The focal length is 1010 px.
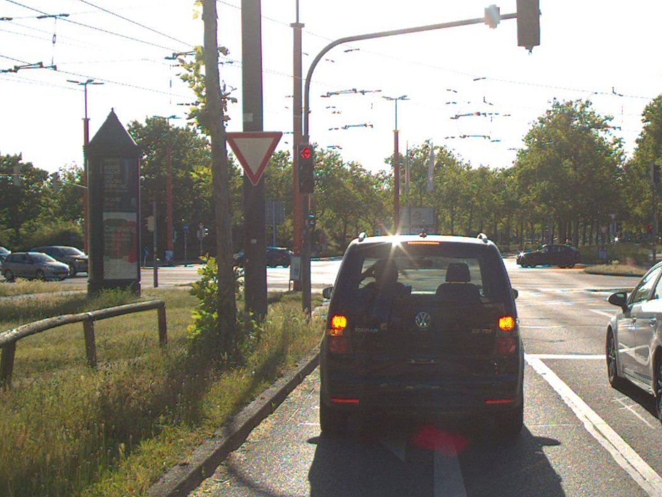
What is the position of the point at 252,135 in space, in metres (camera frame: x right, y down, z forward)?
(-1.11, -1.54, 14.65)

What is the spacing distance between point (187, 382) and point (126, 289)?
2129cm

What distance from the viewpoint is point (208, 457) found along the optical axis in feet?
22.9

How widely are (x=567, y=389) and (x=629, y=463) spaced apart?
376cm

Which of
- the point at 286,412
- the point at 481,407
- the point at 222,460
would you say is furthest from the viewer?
the point at 286,412

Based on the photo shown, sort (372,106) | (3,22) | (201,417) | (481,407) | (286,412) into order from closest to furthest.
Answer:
(481,407) → (201,417) → (286,412) → (3,22) → (372,106)

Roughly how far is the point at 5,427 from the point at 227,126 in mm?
6885

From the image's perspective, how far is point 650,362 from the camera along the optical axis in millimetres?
9576

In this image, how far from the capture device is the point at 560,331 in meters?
19.1

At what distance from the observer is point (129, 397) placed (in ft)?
27.3

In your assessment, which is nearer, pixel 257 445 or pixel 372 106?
pixel 257 445

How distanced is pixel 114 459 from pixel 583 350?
398 inches

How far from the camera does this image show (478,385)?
7912 millimetres

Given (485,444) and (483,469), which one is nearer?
(483,469)

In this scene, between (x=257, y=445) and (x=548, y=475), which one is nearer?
(x=548, y=475)

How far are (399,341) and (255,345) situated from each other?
5042 millimetres

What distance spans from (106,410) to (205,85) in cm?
589

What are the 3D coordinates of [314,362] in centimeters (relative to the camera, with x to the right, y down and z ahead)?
(-21, 138, 1289)

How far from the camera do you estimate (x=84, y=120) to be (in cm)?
7378

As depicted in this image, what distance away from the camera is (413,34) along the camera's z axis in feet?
57.2

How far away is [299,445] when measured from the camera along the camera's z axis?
7.90 metres

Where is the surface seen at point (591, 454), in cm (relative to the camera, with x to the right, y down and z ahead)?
(197, 149, 751)

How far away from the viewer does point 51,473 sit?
19.9 ft
